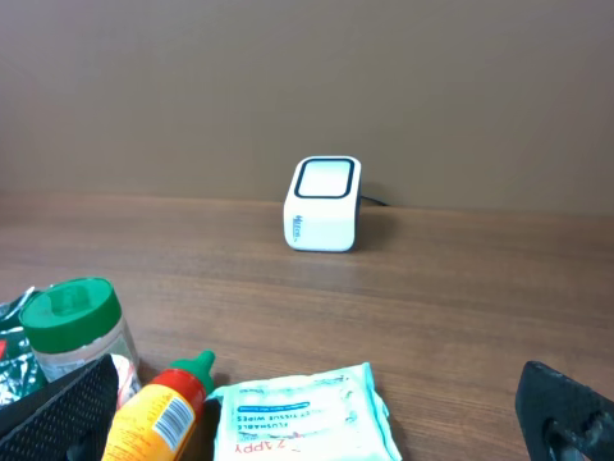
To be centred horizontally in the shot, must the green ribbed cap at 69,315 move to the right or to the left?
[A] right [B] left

A

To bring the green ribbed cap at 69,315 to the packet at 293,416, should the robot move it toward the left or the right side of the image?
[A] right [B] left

A

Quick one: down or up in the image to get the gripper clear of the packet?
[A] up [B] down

A

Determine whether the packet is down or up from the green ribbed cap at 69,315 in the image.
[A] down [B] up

A

